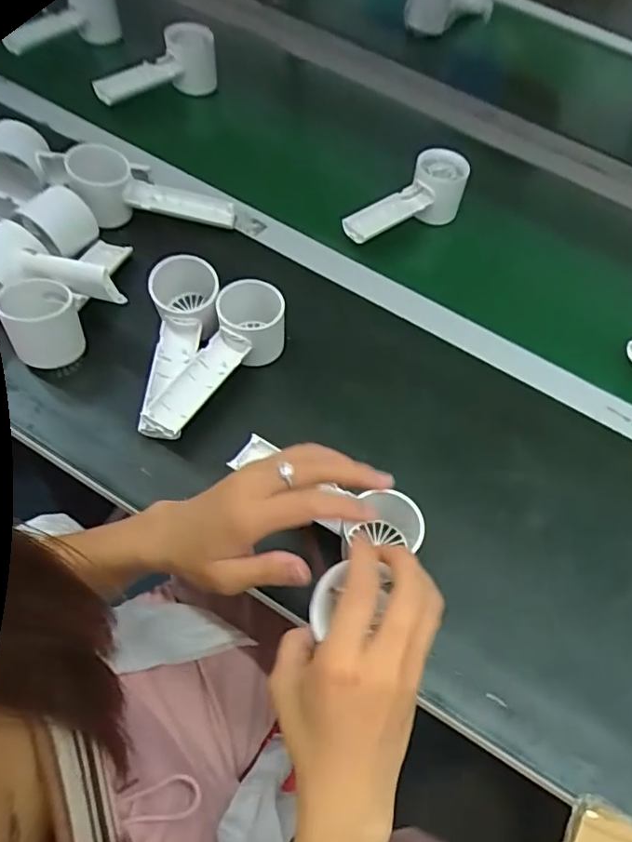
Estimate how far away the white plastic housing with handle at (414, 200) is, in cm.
59.8
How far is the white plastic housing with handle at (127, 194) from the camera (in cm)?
56.0
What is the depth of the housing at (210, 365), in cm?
49.0
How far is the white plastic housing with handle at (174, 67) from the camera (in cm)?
64.5
